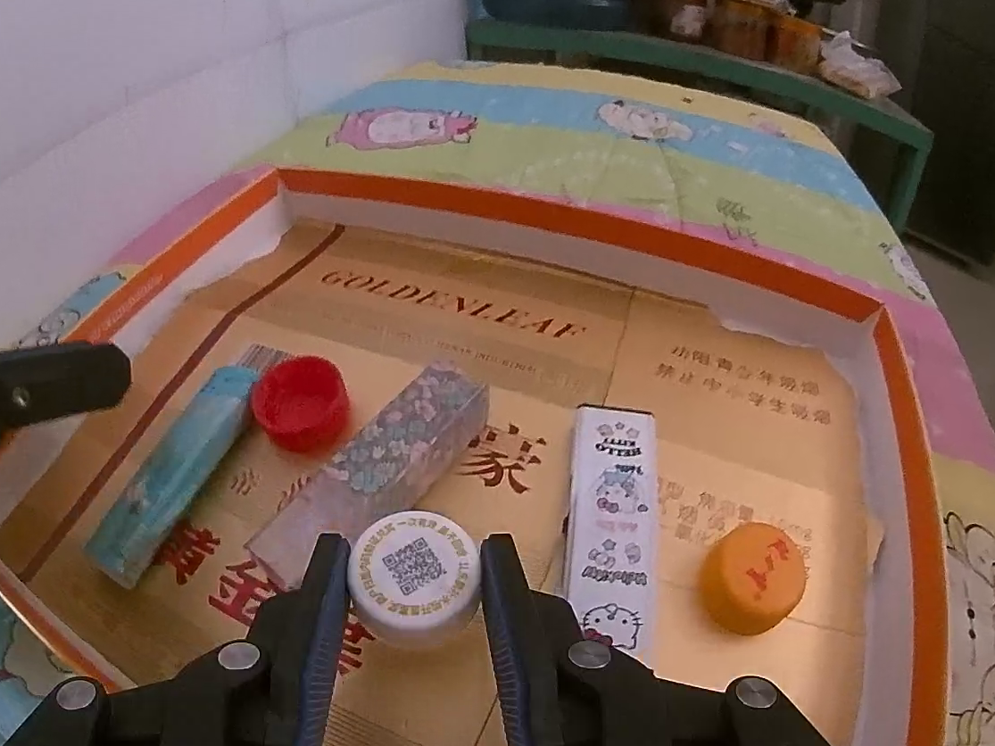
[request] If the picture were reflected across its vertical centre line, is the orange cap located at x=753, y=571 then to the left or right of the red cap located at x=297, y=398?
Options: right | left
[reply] left
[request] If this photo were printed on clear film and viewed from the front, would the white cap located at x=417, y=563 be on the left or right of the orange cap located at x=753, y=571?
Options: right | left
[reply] left
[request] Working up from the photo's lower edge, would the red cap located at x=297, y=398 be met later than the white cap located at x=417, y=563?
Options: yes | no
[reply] yes
